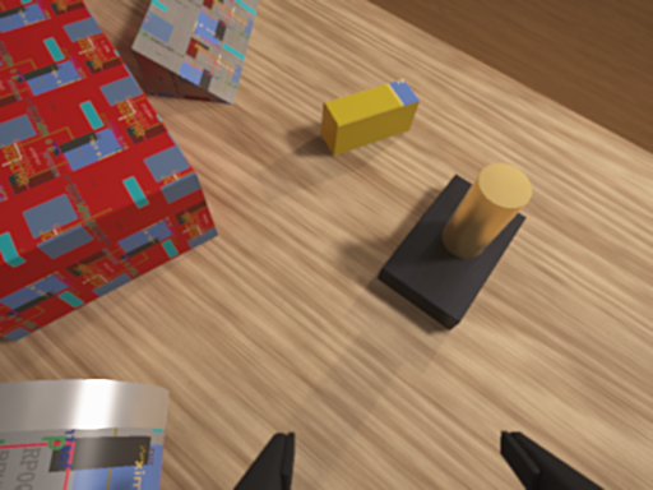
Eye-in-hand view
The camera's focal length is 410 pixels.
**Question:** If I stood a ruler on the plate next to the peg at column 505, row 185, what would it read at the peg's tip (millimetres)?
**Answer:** 52 mm

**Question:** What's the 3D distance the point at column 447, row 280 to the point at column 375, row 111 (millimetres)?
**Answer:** 110 mm

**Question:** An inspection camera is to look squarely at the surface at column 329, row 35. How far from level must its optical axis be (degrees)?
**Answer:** 90°

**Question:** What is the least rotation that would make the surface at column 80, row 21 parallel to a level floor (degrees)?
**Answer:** 0°

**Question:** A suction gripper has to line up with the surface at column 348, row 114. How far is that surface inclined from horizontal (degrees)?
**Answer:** 1°

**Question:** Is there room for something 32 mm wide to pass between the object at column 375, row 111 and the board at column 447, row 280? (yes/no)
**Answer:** yes

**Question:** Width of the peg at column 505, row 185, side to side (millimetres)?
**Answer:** 24 mm

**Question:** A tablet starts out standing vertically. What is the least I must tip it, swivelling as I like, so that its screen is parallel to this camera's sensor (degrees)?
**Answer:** 63°

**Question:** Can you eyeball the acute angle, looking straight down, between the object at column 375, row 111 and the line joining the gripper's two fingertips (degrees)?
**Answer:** 25°

